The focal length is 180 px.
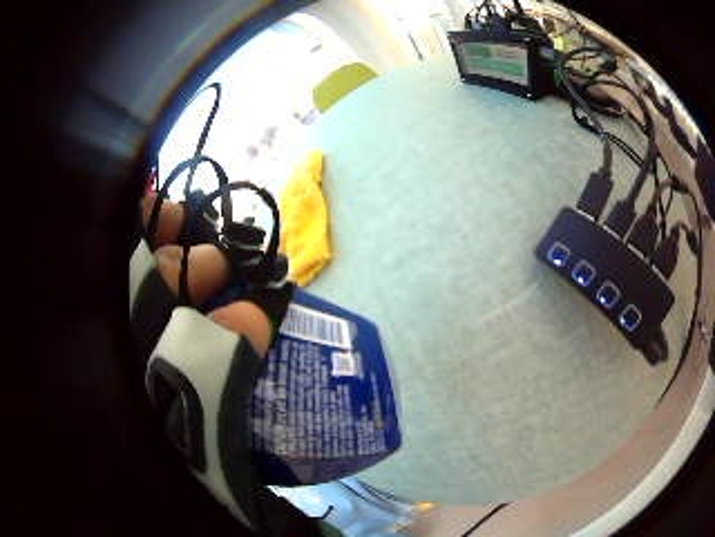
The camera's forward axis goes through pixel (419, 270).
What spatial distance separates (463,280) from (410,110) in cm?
25.3

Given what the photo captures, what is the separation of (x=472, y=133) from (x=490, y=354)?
20.5 centimetres

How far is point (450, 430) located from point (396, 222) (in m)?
0.18

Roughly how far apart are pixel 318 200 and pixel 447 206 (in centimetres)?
16.5

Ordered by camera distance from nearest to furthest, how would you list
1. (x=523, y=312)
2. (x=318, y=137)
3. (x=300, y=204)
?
(x=523, y=312) < (x=300, y=204) < (x=318, y=137)

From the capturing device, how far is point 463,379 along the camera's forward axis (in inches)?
4.44

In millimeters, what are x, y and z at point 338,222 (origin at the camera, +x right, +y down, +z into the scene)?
(-92, -55, 192)

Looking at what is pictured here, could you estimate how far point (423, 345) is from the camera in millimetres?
129

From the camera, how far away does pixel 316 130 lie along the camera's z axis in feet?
1.07

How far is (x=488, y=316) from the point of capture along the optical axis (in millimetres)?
116

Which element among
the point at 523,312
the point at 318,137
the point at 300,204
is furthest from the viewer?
the point at 318,137

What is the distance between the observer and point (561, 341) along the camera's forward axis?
0.302 ft

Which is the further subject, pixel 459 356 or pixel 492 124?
pixel 492 124

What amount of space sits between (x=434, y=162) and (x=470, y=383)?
19.3 centimetres

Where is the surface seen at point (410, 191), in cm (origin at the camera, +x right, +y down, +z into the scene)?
(-0.9, -7.4, 16.2)

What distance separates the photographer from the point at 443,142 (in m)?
0.16

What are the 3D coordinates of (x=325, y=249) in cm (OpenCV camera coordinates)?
(-9.8, -2.2, 17.4)

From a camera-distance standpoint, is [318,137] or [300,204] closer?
[300,204]

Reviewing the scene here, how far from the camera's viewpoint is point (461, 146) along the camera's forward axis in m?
0.15

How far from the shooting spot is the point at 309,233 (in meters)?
0.18

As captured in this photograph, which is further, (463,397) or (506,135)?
(506,135)

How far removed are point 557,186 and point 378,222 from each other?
163 mm

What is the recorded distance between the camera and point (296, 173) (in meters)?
0.22
